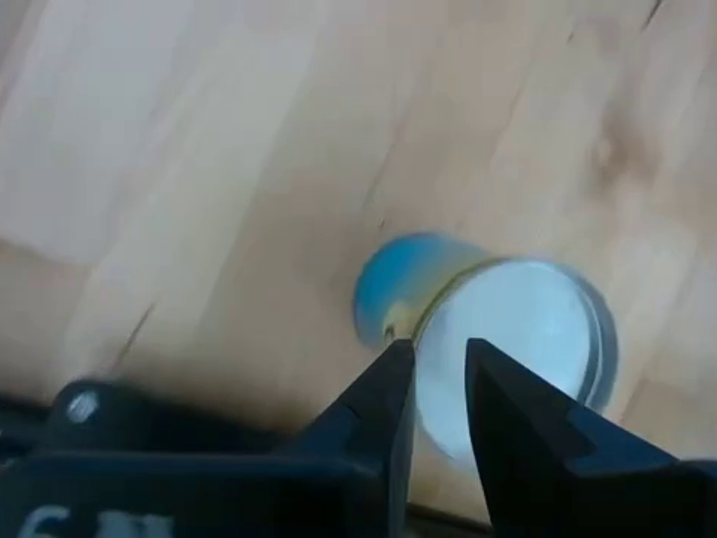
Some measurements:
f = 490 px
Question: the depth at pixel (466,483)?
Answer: 25.4cm

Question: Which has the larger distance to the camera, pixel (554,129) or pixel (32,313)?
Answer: pixel (554,129)

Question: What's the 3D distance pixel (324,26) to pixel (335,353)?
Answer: 14.4cm

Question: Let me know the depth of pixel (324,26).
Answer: 20.6cm

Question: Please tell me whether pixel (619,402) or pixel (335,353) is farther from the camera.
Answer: pixel (619,402)

